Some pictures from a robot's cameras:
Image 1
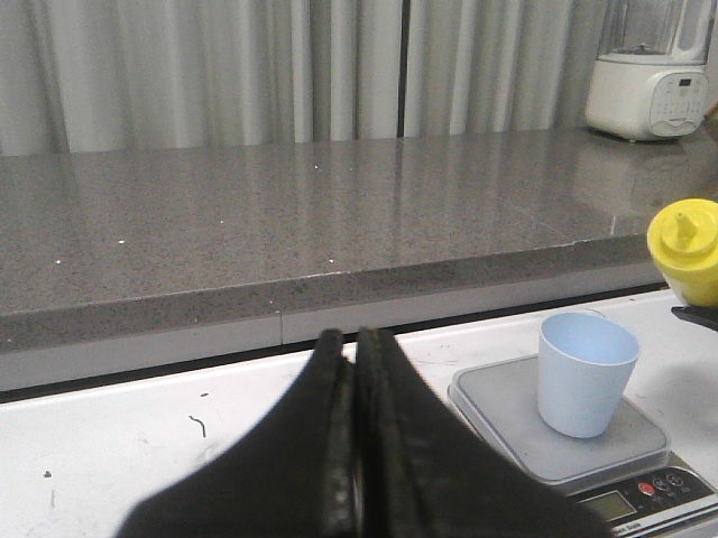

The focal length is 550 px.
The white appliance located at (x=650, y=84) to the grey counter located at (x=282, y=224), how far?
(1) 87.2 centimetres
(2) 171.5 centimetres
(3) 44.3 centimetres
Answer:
(1) 87.2 centimetres
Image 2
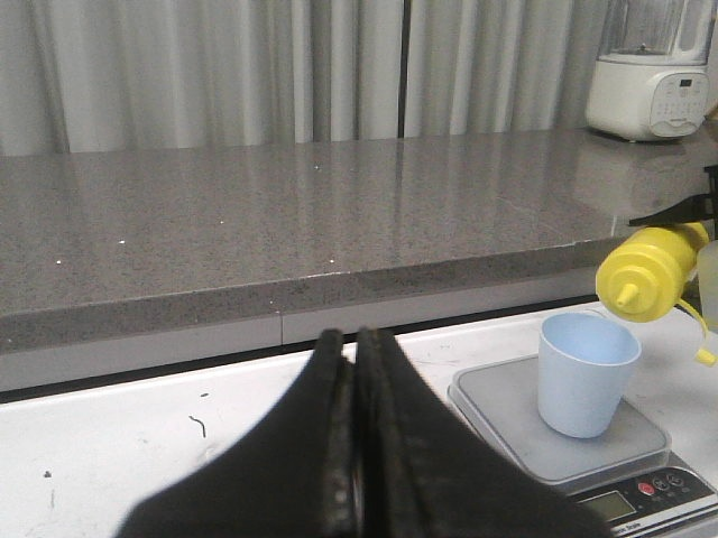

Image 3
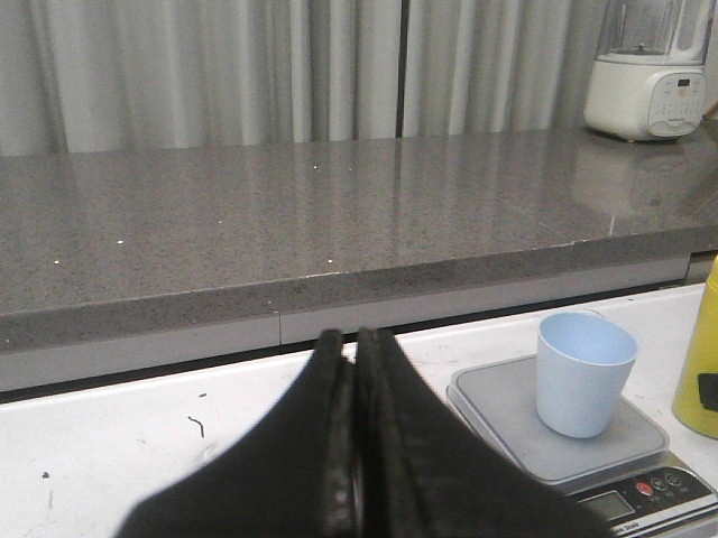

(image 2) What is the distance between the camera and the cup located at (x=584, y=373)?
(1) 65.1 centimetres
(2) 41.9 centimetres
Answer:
(2) 41.9 centimetres
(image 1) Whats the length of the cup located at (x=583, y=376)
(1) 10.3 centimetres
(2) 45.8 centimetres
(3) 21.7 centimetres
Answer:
(1) 10.3 centimetres
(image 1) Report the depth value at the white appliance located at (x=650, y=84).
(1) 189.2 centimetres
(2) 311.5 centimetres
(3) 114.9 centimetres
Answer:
(3) 114.9 centimetres
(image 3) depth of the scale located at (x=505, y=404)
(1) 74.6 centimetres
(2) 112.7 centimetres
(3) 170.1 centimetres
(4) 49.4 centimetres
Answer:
(4) 49.4 centimetres
